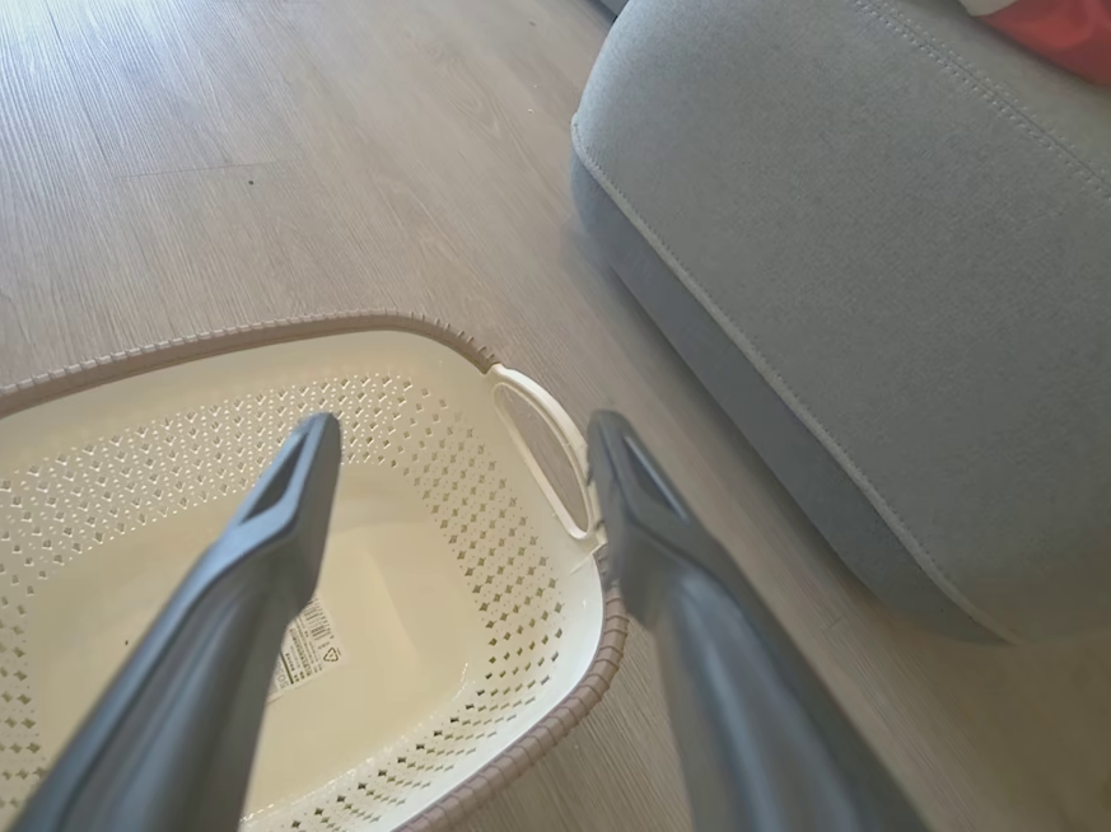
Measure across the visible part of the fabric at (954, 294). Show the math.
True size ≈ 36.5 cm
Endpoints: (858, 571), (1036, 60)
Size in the image = √((1036 − 858)² + (571 − 60)²) = 541 px
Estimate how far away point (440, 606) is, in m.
0.405
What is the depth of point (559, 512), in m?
0.330
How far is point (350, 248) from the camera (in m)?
0.590
